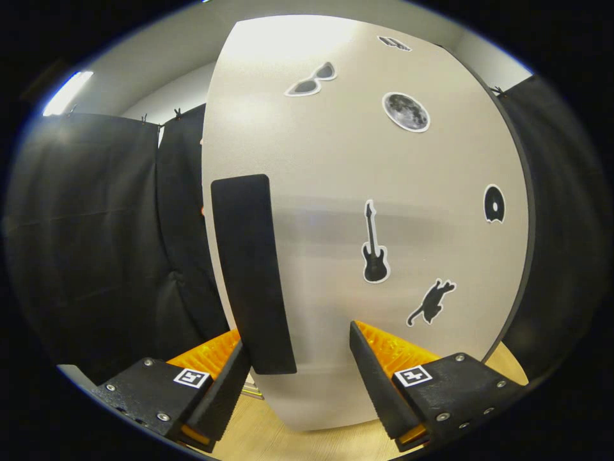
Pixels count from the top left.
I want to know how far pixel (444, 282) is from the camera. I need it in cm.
Measured from the camera, pixel (444, 282) is 14.8cm away.
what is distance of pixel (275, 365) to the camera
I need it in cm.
The range from the camera to pixel (275, 365) is 11.7cm.
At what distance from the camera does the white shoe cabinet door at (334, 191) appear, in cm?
The white shoe cabinet door at (334, 191) appears at a camera distance of 14.5cm.
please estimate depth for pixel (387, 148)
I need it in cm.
As far as I can tell, pixel (387, 148) is 14.7cm from the camera.
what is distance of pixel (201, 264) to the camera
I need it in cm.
The camera is separated from pixel (201, 264) by 104.5cm.
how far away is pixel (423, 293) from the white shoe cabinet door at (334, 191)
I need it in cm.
Pixel (423, 293) lies at a distance from the white shoe cabinet door at (334, 191) of about 11.9cm.
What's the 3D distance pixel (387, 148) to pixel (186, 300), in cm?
The direct distance between pixel (387, 148) and pixel (186, 300) works out to 126.7cm.
